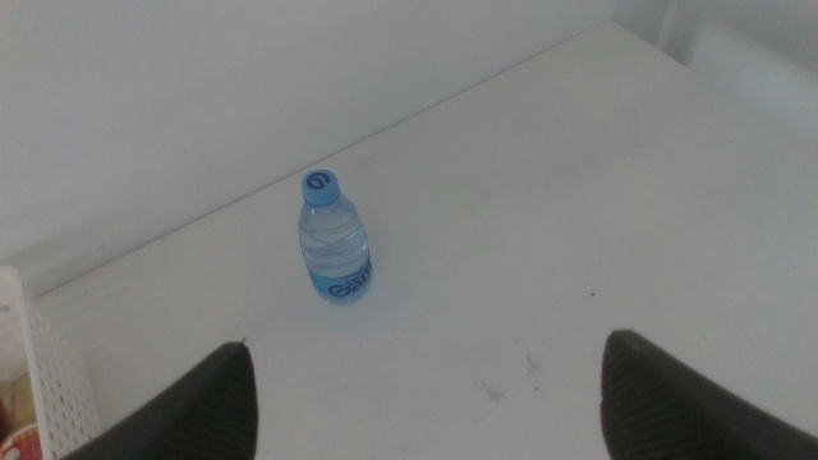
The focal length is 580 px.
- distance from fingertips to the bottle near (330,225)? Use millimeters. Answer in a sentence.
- Measured at the fingertips, my distance to the bottle near (330,225) is 411 millimeters.
